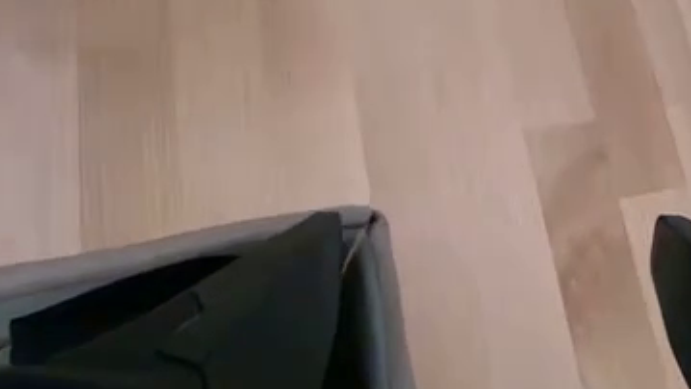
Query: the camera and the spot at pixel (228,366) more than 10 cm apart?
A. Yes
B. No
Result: B
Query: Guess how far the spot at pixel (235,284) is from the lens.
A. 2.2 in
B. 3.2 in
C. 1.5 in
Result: B
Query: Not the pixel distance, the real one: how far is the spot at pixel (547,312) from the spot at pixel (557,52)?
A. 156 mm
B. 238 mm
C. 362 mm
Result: A
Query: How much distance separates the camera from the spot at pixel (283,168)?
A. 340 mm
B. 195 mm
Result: A
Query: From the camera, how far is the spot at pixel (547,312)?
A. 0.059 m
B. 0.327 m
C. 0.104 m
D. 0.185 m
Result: B
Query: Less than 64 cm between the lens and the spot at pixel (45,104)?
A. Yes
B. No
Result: A
